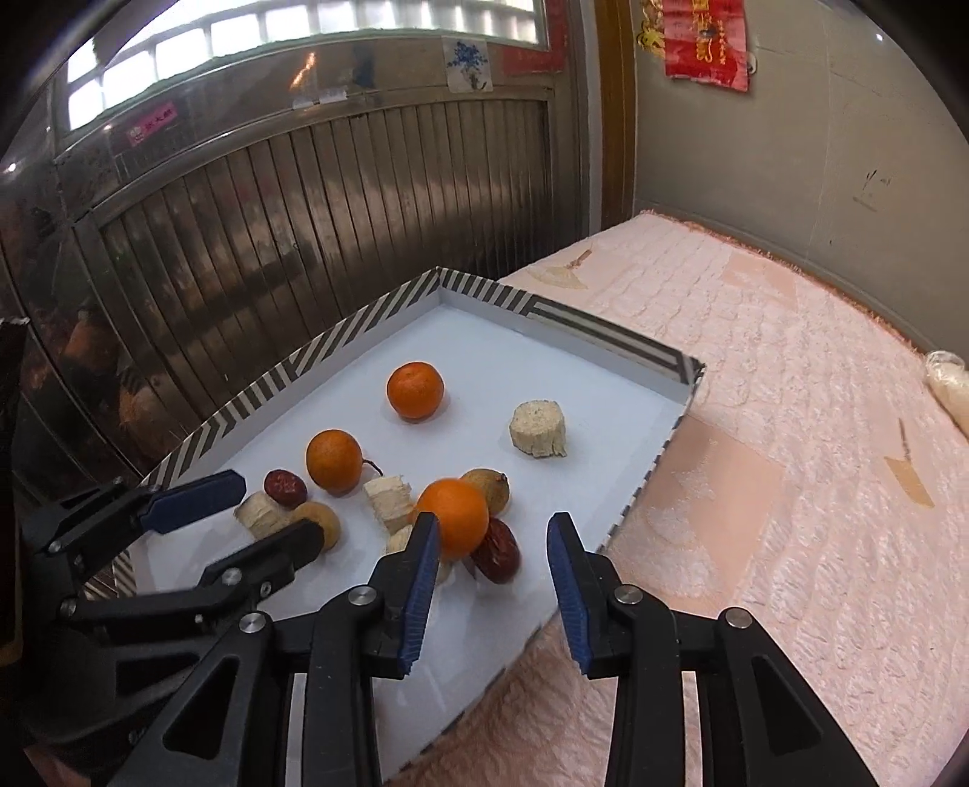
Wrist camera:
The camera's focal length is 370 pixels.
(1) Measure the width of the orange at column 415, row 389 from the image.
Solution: 3.2 cm.
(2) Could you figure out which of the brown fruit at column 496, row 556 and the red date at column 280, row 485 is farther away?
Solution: The red date.
